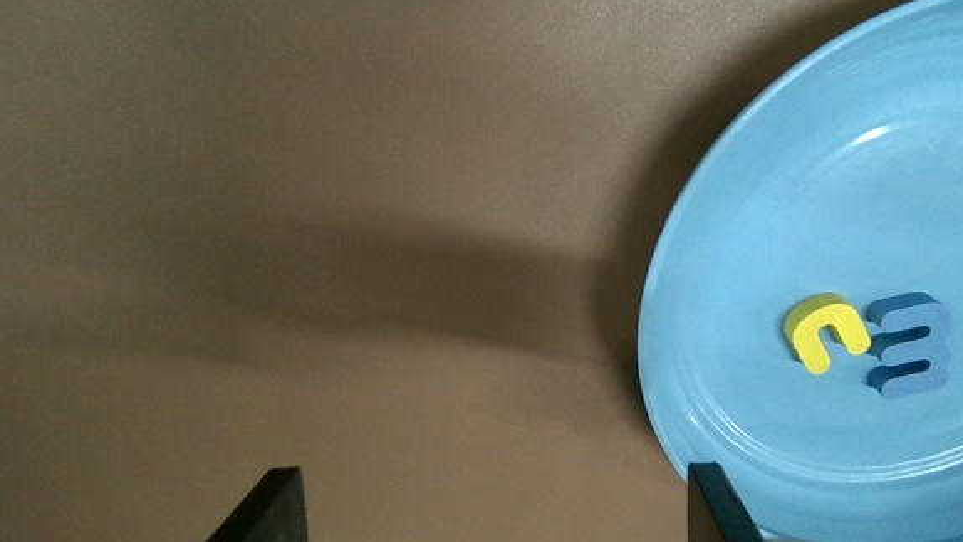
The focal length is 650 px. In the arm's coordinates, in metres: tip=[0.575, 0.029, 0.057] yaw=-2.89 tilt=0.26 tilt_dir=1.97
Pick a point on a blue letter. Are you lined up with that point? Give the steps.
Blue letter: at (906, 346)
Spot straight below the gripper: (499, 350)
Gap right in the picture ~ 0.137 m
Gap up in the picture ~ 0.001 m
Picture right, in the arm's axes = (cos(yaw), sin(yaw)) = (cos(-2.89), sin(-2.89)) = (-0.969, -0.249)
Picture up, in the arm's axes = (-sin(yaw), cos(yaw)) = (0.249, -0.969)
Move = gap right * picture right + gap up * picture up = 0.137 * (-0.969, -0.249) + 0.001 * (0.249, -0.969) = (-0.133, -0.035) m
Target = tip + move = (0.575, 0.029) + (-0.133, -0.035) = (0.442, -0.006) m
Distance to move = sqrt((-0.133)**2 + (-0.035)**2) = 0.138 m
Lined up (within 0.02 m)? 0.138 >= 0.02, so no
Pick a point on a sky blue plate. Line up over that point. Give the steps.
Sky blue plate: at (705, 302)
Spot straight below the gripper: (499, 350)
Gap right in the picture ~ 0.066 m
Gap up in the picture ~ 0.019 m
Picture right, in the arm's axes = (cos(yaw), sin(yaw)) = (cos(-2.89), sin(-2.89)) = (-0.969, -0.249)
Picture up, in the arm's axes = (-sin(yaw), cos(yaw)) = (0.249, -0.969)
Move = gap right * picture right + gap up * picture up = 0.066 * (-0.969, -0.249) + 0.019 * (0.249, -0.969) = (-0.059, -0.035) m
Target = tip + move = (0.575, 0.029) + (-0.059, -0.035) = (0.516, -0.006) m
Distance to move = sqrt((-0.059)**2 + (-0.035)**2) = 0.069 m
Lined up already (within 0.02 m)? 0.069 >= 0.02, so no
